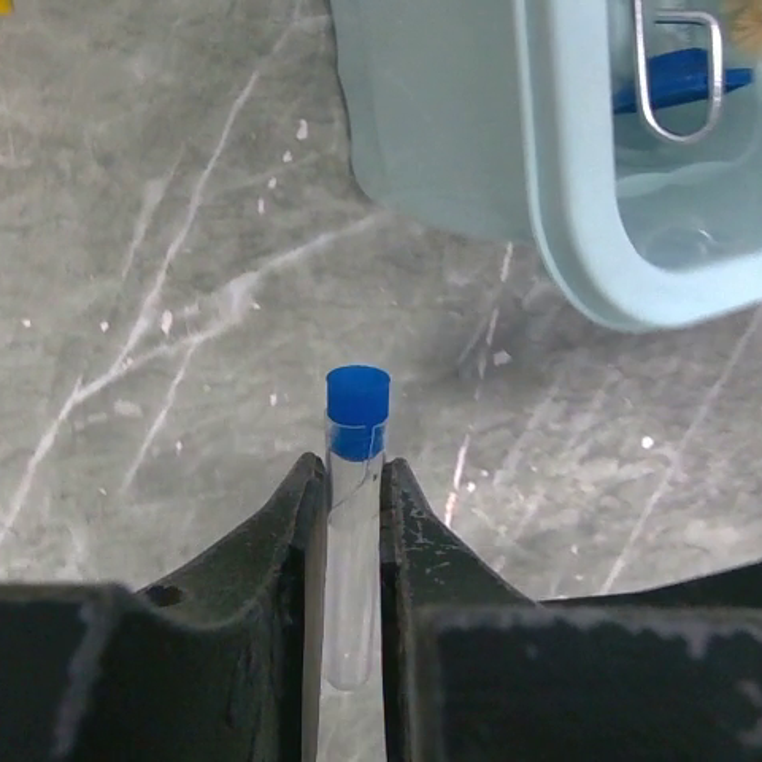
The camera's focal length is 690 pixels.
**Question:** Could you tell me the width of the blue cap in cm? Answer in JSON.
**Answer:** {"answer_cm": 1.2}

**Question:** What is the depth value of the blue cap in cm? Answer in JSON.
**Answer:** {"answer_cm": 13.5}

**Question:** I'd like the real length of the blue cap, please. In cm, please. Answer in JSON.
**Answer:** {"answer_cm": 1.9}

